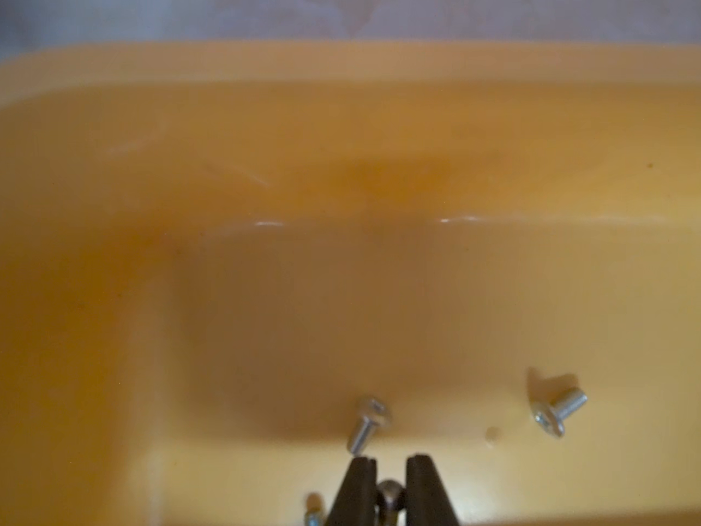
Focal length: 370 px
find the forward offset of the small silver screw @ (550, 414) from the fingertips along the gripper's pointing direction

2.3 centimeters

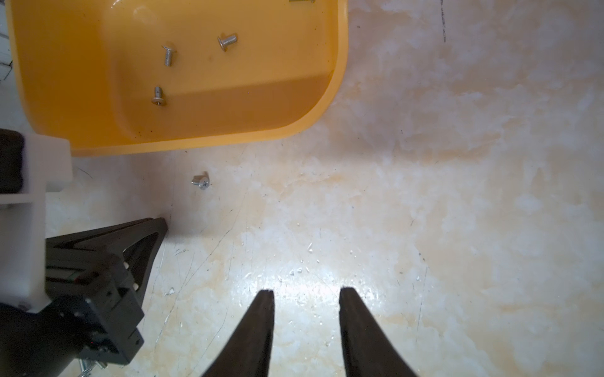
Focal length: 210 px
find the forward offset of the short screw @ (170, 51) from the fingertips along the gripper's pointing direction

17.0 centimeters

